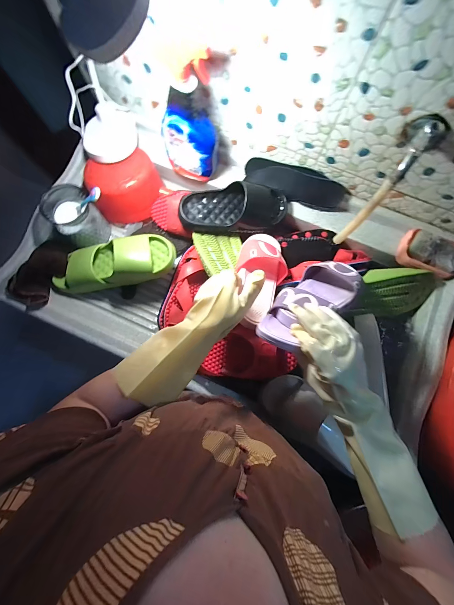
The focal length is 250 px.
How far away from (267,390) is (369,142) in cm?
51.6

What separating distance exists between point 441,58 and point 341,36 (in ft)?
0.436

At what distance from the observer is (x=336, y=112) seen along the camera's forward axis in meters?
0.444

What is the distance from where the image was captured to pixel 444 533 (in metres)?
0.292

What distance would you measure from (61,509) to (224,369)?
377 millimetres

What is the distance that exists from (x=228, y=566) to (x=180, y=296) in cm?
46.6

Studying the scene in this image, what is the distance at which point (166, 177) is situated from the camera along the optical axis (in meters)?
0.669

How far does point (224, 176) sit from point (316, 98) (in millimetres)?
254

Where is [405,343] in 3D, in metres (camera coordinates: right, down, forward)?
(0.419, 0.097, 0.594)

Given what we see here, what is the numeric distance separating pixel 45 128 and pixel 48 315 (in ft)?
3.271

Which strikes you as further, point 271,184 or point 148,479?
point 271,184

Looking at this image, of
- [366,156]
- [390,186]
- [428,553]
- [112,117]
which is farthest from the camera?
[112,117]

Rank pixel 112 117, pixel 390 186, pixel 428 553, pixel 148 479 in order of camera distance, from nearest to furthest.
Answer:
pixel 148 479 → pixel 428 553 → pixel 390 186 → pixel 112 117

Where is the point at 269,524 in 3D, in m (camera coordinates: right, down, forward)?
(0.033, 0.173, 0.196)

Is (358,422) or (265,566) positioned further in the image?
(358,422)

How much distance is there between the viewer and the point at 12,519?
14.5 centimetres

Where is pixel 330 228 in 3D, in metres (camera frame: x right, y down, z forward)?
(0.250, -0.180, 0.608)

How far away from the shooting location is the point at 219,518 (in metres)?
0.184

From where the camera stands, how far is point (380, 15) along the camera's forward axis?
316mm

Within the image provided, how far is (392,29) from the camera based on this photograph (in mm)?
322

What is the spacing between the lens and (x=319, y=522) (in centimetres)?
22.8

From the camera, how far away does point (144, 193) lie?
1.950ft

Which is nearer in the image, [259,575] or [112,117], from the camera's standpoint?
[259,575]
